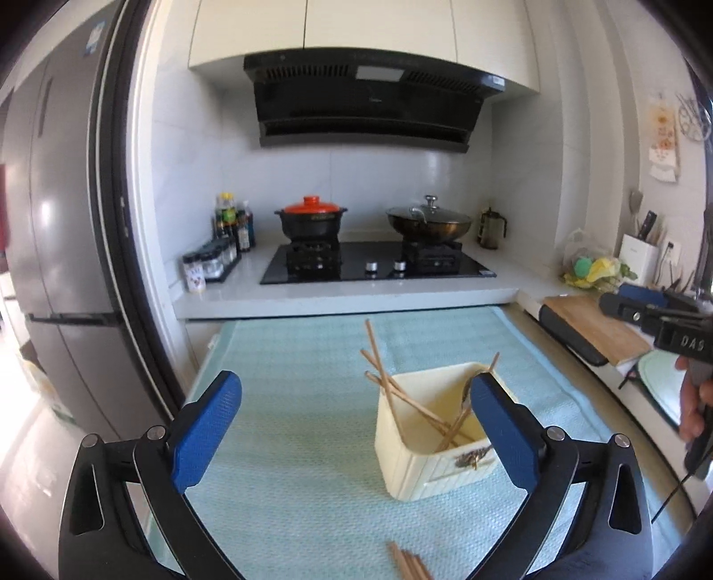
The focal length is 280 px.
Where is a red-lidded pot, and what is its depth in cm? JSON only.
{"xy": [313, 218], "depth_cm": 83.6}
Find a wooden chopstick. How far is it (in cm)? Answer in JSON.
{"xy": [384, 381], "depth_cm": 30.8}
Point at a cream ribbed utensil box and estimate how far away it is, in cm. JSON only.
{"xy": [414, 472], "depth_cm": 23.8}
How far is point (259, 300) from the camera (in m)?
0.671
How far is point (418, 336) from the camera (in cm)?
63.1
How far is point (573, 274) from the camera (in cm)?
75.5
